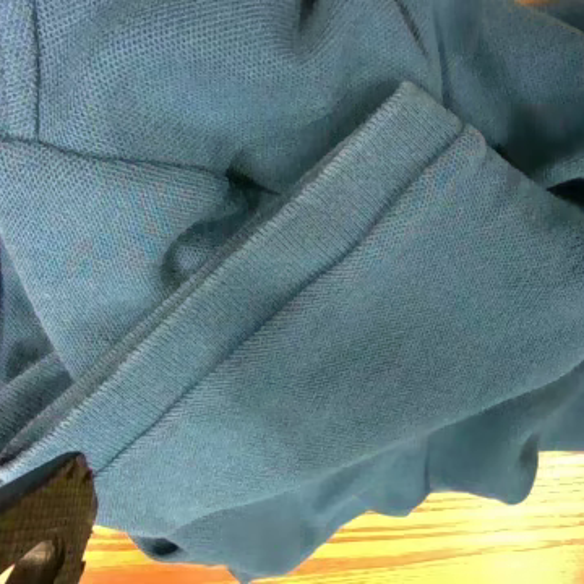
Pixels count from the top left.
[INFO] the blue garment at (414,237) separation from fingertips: 8 centimeters.
